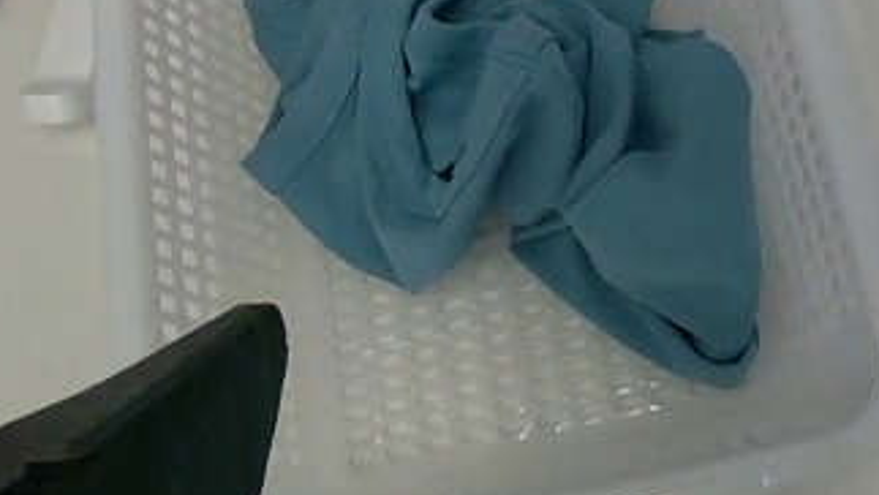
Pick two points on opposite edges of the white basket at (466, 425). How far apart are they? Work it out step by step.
Physical span ≈ 26.8 cm
Opposite edges: (104, 198), (840, 35)
Apparent span = √((840 - 104)² + (198 - 35)²) = 754 px
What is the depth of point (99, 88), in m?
0.395
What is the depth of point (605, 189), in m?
0.390
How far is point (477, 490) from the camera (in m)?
0.422
